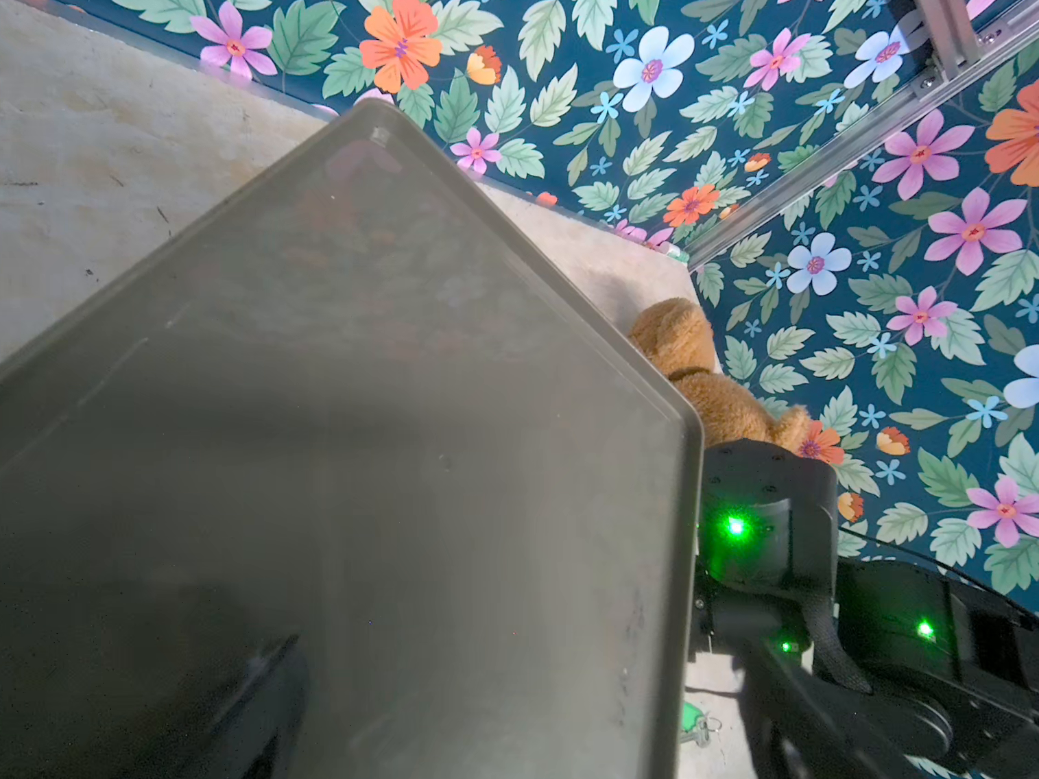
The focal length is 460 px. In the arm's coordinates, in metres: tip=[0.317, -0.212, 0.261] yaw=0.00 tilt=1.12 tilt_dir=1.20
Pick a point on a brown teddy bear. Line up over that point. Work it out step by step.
Brown teddy bear: at (671, 335)
Going straight down, the gripper lands at: (439, 667)
Error right in the image ~ 0.296 m
Error up in the image ~ 0.304 m
Image right, in the arm's axes = (cos(yaw), sin(yaw)) = (cos(0.00), sin(0.00)) = (1.000, 0.000)
Image up, in the arm's axes = (-sin(yaw), cos(yaw)) = (0.000, 1.000)
Move = error right * image right + error up * image up = 0.296 * (1.000, 0.000) + 0.304 * (0.000, 1.000) = (0.296, 0.304) m
Goal = tip + move = (0.317, -0.212) + (0.296, 0.304) = (0.613, 0.092) m
Length of the move = sqrt(0.296**2 + 0.304**2) = 0.424 m
Lined up before the move (within 0.02 m)? 0.424 >= 0.02, so no
